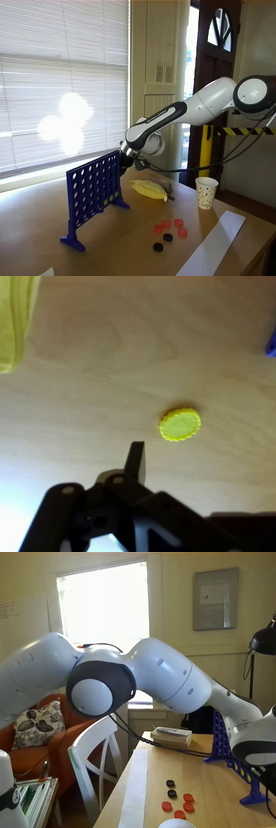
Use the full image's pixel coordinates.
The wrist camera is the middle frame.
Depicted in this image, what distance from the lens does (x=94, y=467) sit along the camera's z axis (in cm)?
23.1

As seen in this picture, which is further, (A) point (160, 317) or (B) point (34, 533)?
(A) point (160, 317)

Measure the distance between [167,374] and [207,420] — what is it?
62 millimetres

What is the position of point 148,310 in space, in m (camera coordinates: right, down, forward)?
(0.006, -0.053, 0.145)

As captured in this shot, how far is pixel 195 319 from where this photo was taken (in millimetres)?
153

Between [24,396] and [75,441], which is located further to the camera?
[75,441]

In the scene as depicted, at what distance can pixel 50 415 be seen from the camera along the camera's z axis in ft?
0.603

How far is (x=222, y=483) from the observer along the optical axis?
0.298 meters

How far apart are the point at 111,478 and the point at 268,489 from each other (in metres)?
0.289

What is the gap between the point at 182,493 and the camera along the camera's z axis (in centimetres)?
29.5

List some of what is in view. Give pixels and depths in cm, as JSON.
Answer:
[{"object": "small round yellow plastic disc", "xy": [180, 424], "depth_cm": 20.6}]

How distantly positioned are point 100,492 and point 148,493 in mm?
23

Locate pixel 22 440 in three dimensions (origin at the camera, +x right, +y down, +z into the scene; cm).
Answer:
(-7.5, 1.7, 19.4)

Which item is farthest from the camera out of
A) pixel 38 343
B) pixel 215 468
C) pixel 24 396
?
pixel 215 468

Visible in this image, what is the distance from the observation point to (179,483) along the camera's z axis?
0.915 feet

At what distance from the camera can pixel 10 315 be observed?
0.322 ft

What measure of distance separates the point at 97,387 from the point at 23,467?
0.090m

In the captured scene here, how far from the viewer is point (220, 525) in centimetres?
8.5
